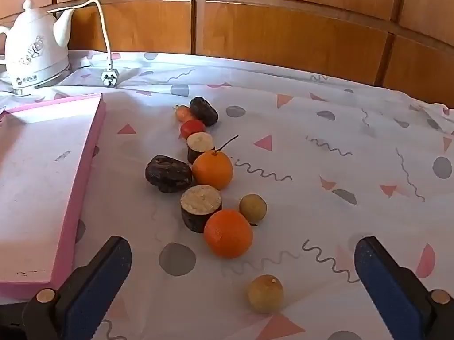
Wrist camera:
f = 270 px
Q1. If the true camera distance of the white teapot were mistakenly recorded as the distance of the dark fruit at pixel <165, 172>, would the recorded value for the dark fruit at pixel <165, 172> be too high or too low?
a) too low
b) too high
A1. b

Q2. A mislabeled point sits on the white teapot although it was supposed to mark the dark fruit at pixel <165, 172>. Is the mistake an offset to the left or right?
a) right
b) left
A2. b

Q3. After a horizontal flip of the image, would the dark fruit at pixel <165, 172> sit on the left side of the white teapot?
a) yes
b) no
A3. a

